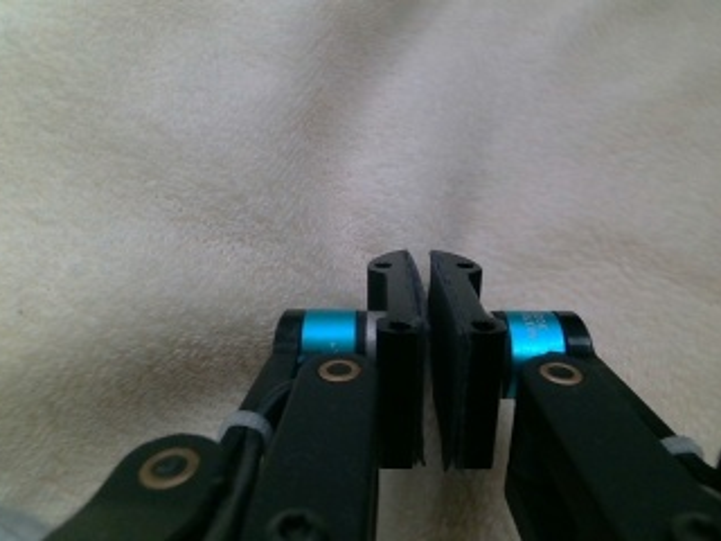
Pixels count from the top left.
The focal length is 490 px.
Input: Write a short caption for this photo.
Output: Robot gripper above soft fabric
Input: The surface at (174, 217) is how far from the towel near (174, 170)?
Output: That's roughly 1.5 cm.
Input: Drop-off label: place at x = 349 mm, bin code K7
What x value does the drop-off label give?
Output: The label gives an x value of 349 mm.
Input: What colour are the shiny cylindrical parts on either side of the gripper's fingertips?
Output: The shiny cylindrical parts are bright blue.
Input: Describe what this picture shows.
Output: A two-fingered robotic gripper is held with its fingertips close together over a soft, gently rumpled fabric surface.
